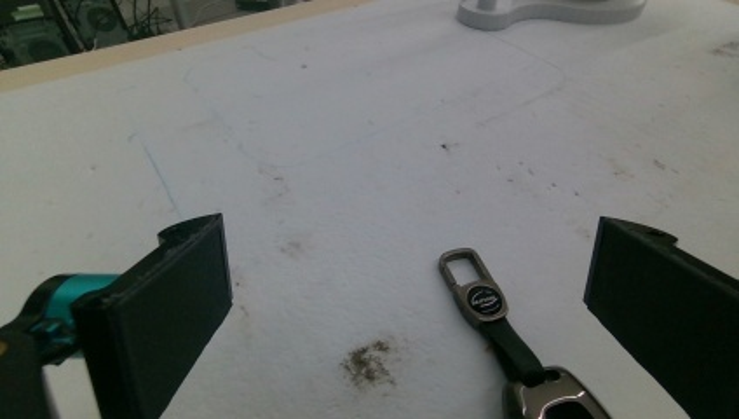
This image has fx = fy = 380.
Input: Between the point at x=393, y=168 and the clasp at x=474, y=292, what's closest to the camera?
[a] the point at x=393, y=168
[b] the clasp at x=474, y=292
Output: b
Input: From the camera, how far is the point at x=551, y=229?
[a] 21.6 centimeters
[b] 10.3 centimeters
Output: a
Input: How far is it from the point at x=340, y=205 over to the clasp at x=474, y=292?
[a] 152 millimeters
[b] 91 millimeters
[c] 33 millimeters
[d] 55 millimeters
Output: b
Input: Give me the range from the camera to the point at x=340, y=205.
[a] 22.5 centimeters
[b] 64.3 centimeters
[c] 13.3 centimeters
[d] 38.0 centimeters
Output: a
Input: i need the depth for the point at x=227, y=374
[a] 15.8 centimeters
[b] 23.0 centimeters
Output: a
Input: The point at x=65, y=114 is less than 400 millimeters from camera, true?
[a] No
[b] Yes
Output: b
